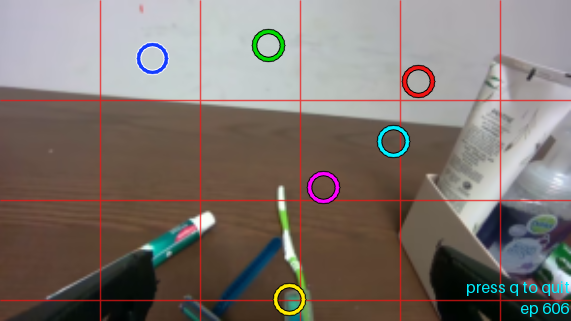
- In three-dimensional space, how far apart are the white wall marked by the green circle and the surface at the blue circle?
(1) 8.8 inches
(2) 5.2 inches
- 1
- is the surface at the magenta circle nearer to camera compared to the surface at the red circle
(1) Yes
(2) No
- 1
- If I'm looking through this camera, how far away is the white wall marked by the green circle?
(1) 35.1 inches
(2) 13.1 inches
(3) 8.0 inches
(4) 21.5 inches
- 4
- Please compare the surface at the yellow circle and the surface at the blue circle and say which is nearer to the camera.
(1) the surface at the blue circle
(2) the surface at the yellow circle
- 2
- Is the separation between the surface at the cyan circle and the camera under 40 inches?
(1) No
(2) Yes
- 2
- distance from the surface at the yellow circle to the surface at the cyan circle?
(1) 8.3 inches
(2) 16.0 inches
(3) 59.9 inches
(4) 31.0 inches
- 2
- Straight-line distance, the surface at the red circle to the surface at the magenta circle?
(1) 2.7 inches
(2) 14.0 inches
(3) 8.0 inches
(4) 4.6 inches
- 2
